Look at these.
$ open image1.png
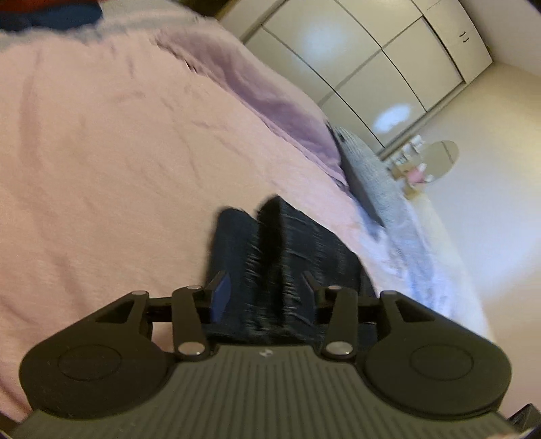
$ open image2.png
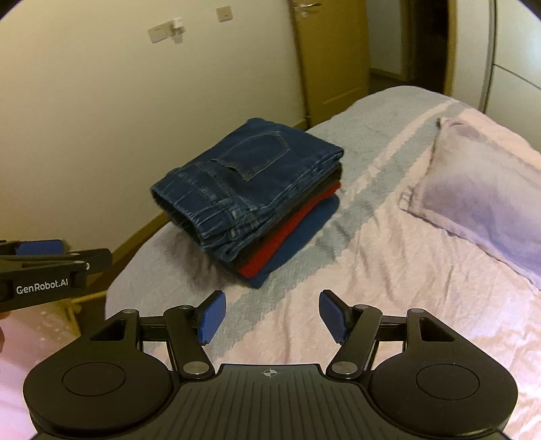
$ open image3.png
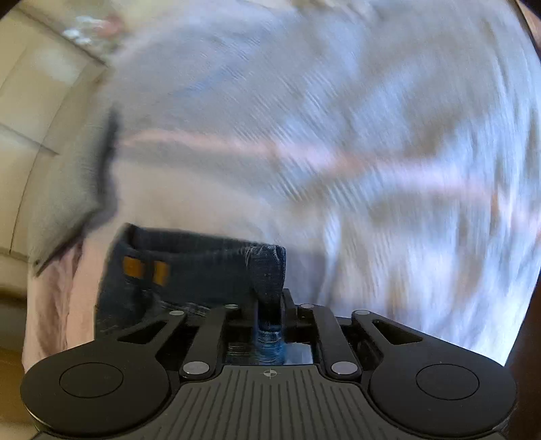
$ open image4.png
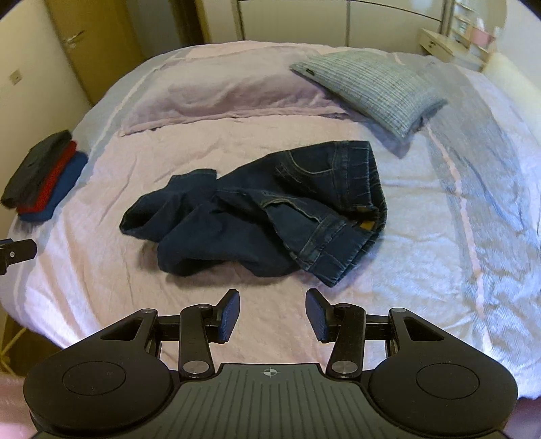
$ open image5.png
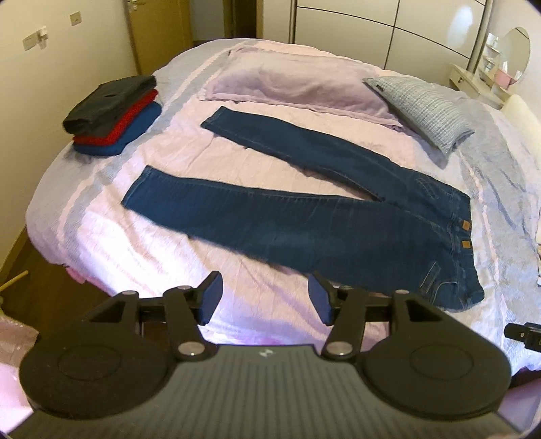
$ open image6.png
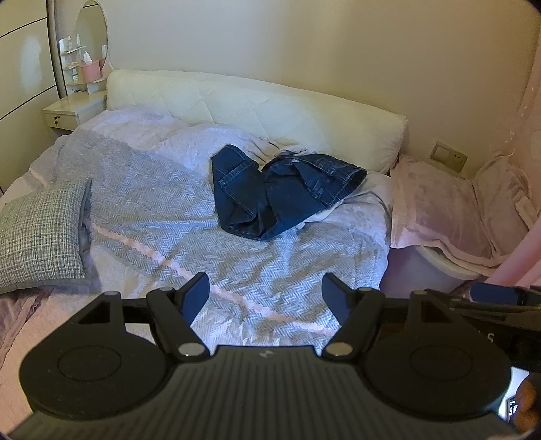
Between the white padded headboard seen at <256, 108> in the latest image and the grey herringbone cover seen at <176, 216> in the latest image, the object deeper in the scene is the white padded headboard.
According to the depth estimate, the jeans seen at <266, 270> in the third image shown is 139 mm from the camera.
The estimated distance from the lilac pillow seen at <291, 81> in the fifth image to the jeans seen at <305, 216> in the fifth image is 557 mm.
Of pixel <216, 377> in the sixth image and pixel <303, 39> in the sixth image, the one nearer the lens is pixel <216, 377> in the sixth image.
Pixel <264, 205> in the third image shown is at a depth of 233 mm.
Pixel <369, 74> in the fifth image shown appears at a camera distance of 843 mm.
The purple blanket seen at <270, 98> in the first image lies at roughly 626 mm from the camera.
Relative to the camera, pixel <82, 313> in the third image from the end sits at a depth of 401 mm.
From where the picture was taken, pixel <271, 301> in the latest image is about 535 mm away.
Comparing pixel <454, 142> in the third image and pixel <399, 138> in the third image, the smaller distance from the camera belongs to pixel <454, 142> in the third image.
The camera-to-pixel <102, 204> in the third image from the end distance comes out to 585 mm.
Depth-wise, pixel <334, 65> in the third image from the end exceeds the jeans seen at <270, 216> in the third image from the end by 196 mm.
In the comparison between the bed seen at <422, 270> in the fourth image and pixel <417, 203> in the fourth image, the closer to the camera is the bed seen at <422, 270> in the fourth image.
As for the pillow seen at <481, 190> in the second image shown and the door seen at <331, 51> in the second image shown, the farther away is the door.
